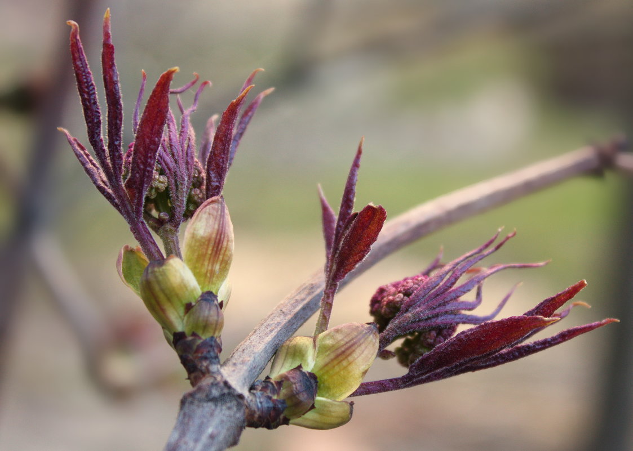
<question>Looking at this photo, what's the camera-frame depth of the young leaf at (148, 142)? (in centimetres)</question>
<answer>10.5</answer>
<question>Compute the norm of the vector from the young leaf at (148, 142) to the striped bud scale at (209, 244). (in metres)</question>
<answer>0.015</answer>
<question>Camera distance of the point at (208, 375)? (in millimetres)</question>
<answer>99</answer>
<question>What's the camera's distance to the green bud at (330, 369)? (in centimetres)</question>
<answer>10.7</answer>
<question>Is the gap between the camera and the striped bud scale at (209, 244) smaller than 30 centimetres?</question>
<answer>yes</answer>
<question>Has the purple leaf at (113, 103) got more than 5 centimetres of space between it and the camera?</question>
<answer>yes</answer>
